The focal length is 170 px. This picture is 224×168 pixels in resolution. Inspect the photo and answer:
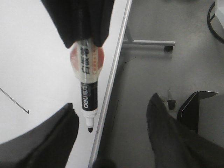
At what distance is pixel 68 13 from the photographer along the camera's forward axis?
10.3 cm

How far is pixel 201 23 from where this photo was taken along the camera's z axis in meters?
1.192

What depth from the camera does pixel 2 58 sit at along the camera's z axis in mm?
321

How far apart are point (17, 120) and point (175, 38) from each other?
44.47 inches

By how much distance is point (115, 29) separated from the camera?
48.8cm

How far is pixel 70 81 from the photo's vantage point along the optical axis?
0.382m

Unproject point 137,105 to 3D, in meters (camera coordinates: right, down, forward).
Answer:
(0.155, 0.186, 1.077)

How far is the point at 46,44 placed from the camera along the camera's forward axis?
0.359 metres

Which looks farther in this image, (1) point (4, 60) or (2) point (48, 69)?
(2) point (48, 69)

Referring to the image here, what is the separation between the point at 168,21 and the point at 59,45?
3.587ft

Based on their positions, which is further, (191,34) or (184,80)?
(191,34)

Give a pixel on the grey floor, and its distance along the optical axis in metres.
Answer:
[157,70], 1.144 metres

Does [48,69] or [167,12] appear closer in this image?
[48,69]

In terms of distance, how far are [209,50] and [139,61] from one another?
44.8 centimetres

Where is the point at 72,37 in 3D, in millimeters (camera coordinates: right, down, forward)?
(-27, -26, 116)

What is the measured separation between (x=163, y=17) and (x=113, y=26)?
944 mm

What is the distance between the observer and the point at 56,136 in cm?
7.8

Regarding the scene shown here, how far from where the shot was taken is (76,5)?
3.89 inches
